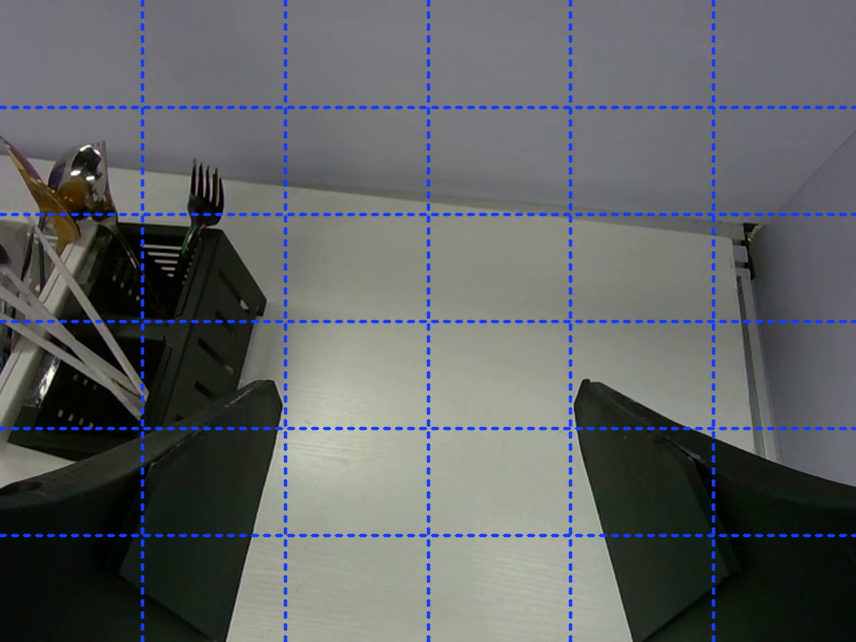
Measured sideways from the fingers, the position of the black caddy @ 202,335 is 17.7 centimeters left.
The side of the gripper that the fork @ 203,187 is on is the left.
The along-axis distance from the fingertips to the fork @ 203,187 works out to 25.4 centimeters.
